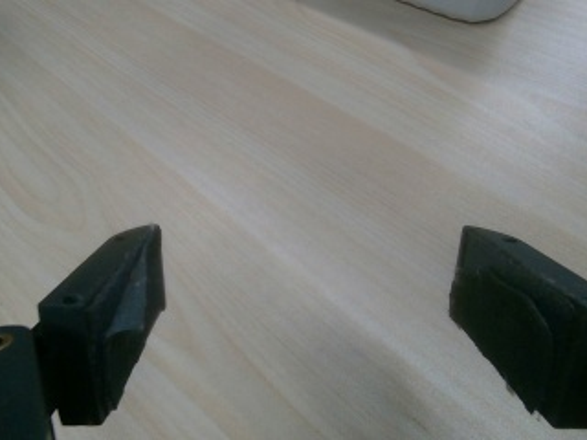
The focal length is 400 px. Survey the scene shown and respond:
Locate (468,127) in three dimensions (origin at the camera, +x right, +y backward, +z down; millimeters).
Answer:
(82, -192, -44)

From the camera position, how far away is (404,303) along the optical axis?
149mm

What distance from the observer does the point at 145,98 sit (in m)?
0.21

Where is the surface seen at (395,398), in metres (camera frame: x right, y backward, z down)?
(0.033, -0.132, 0.058)

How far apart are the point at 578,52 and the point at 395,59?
0.09 metres

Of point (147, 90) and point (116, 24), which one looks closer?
point (147, 90)

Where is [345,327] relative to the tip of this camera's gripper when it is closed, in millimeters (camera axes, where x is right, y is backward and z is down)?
(16, -32, 32)

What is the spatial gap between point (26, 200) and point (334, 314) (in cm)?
15.1

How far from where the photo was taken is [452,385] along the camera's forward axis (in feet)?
0.44

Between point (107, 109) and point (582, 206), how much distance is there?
0.749 feet

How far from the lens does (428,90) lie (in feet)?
0.68

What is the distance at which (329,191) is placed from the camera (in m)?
0.18

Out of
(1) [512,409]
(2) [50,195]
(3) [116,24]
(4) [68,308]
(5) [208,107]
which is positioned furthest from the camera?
(3) [116,24]

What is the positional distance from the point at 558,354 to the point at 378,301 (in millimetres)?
81

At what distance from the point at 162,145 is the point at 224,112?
3.6 centimetres

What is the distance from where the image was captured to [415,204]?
171 millimetres

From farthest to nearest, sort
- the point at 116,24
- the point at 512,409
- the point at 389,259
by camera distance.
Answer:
the point at 116,24, the point at 389,259, the point at 512,409

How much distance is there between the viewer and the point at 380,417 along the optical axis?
0.13 meters

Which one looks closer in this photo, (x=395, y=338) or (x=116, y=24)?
(x=395, y=338)

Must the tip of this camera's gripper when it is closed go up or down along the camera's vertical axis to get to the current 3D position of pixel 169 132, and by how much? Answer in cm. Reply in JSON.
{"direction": "up", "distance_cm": 5.1}

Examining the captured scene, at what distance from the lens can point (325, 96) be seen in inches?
8.16

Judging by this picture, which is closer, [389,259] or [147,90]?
[389,259]

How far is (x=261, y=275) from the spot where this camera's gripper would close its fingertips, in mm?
48

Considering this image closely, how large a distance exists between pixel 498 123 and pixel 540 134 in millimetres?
18

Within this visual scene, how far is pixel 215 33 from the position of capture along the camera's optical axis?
0.787ft

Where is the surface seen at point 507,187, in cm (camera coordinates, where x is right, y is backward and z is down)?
(9.0, -17.3, -1.4)

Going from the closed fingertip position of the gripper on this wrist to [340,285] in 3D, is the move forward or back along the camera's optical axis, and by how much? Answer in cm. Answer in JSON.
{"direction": "forward", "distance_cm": 4.1}
